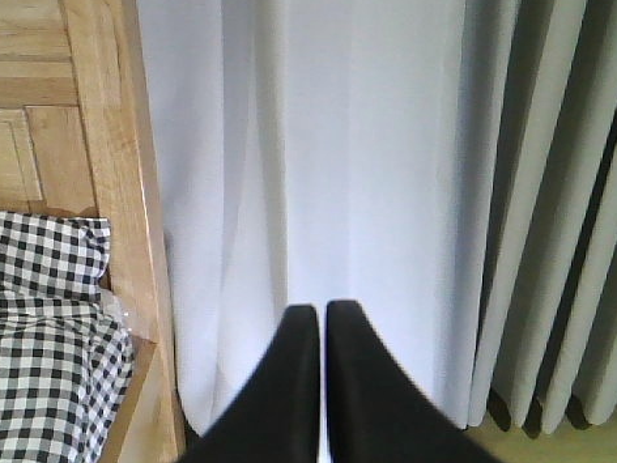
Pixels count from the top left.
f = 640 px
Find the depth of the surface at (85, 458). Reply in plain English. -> Along the camera's viewing axis, the surface at (85, 458) is 26.8 inches out.
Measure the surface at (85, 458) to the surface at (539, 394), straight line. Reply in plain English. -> The 3D distance between the surface at (85, 458) and the surface at (539, 394) comes to 35.8 inches.
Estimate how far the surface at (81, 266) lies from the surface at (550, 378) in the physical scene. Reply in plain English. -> A string stretched from the surface at (550, 378) to the surface at (81, 266) would measure 34.5 inches.
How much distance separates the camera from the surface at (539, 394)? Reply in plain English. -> The z-distance from the camera to the surface at (539, 394) is 50.6 inches.
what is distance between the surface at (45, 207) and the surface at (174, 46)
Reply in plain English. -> A straight line from the surface at (45, 207) to the surface at (174, 46) would be 10.3 inches long.
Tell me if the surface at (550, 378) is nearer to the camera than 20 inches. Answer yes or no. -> no
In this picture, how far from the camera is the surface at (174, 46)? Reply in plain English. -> Along the camera's viewing axis, the surface at (174, 46) is 33.0 inches out.
